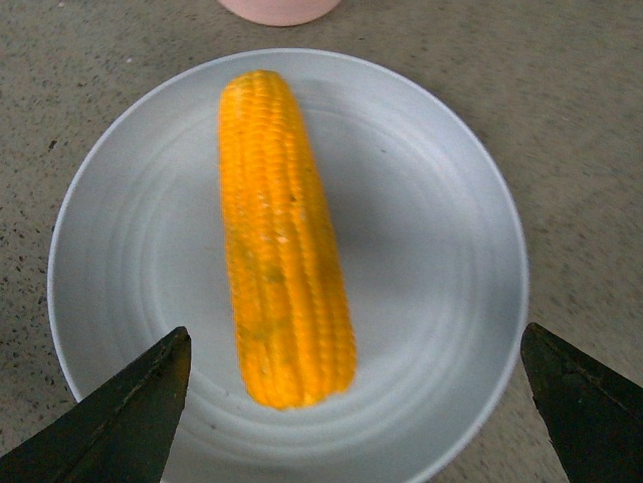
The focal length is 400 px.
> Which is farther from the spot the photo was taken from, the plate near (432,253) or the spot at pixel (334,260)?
the plate near (432,253)
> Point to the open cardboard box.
not in frame
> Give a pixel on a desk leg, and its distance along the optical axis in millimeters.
no desk leg in this image
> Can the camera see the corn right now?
yep
